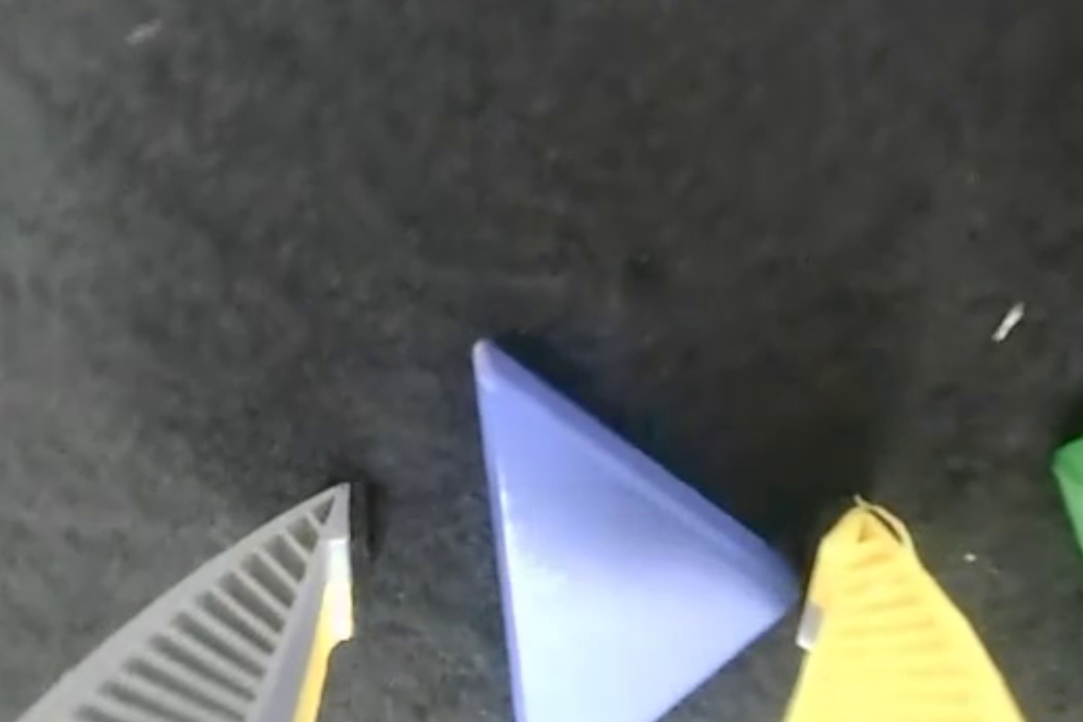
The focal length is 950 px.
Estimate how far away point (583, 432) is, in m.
0.106
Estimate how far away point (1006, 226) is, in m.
0.097
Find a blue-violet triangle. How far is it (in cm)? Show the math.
Position in the image: (610, 581)
Edges: (499, 581), (775, 549)
Size in the image = sqrt((775 - 499)^2 + (581 - 549)^2) = 278 px
Actual size: about 3.3 cm
Distance from the camera = focal length * actual size / size in the image = 950 * 3.3 / 278 = 11.3 cm
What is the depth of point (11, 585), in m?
0.122
